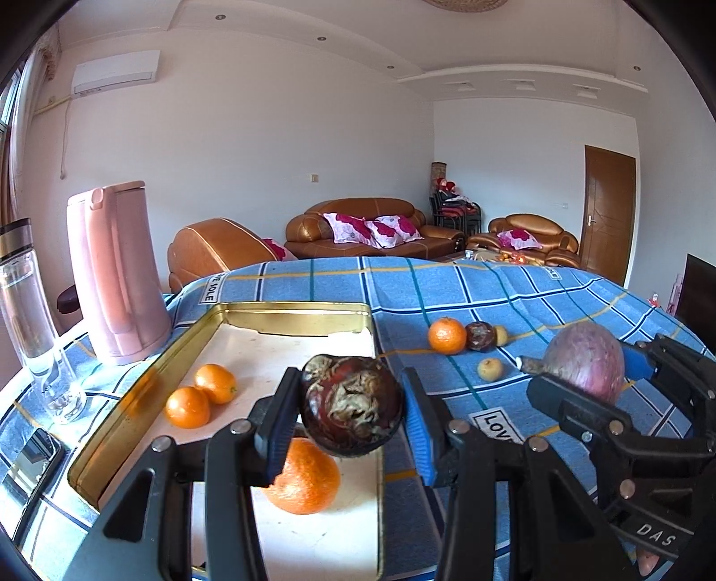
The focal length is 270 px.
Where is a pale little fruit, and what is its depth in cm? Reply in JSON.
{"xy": [491, 368], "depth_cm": 24.7}
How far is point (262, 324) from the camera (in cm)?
33.4
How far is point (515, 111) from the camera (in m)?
2.863
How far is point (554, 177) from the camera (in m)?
2.854
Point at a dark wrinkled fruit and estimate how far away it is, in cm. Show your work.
Pixel: (351, 398)
Edge pixels: (299, 404), (404, 409)
Size in the image = √((404 − 299)² + (409 − 404)²) = 105 px
Actual size ≈ 4.0 cm
Depth = focal length × actual size / size in the image = 270 × 4.0 / 105 = 10.3 cm
